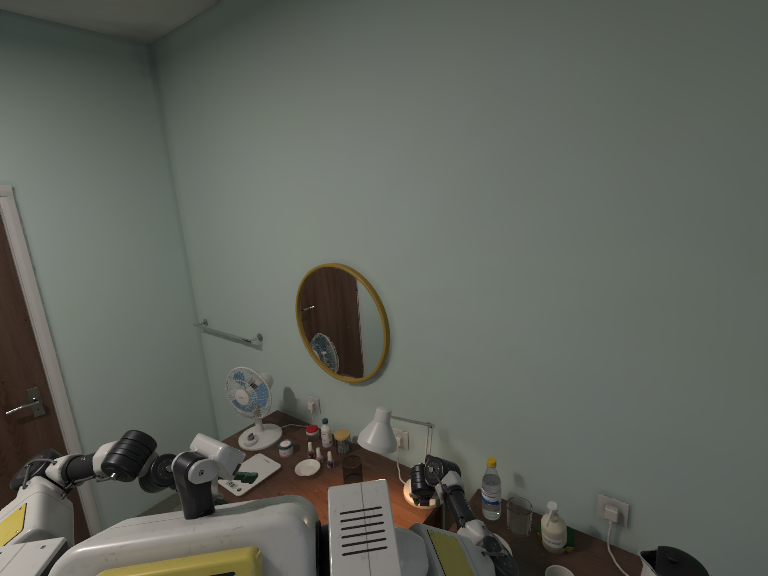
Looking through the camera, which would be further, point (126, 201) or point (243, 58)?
point (126, 201)

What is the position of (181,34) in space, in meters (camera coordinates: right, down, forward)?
(-1.035, -1.295, 2.037)

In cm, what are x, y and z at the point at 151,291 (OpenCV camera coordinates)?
(-137.9, 2.1, 236.5)

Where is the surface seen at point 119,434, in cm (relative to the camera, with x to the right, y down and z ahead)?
(-152.6, 84.5, 230.0)

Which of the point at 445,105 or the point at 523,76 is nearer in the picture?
the point at 523,76

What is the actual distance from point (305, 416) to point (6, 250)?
5.272 feet

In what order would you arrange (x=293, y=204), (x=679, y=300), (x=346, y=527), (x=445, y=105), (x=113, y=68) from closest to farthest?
(x=346, y=527) → (x=679, y=300) → (x=445, y=105) → (x=293, y=204) → (x=113, y=68)

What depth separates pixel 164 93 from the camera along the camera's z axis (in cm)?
225.7

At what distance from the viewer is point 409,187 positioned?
1.418 m

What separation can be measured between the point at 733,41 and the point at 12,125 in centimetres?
264.0

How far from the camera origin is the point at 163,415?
248.9cm

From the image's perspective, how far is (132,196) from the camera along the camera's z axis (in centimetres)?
223.8

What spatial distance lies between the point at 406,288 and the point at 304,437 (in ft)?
3.236

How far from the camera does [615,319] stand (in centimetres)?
111.0

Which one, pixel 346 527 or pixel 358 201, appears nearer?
pixel 346 527

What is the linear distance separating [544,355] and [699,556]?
671 millimetres

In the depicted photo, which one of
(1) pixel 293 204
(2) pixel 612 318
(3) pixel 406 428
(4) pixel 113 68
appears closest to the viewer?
(2) pixel 612 318

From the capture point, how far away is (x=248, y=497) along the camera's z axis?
1.595m

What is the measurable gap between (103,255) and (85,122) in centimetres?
68.0

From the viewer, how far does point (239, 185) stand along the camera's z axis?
2021 millimetres

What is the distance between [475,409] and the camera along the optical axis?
1.456 m

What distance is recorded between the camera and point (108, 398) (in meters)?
2.237

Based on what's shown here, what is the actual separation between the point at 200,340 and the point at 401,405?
5.288ft
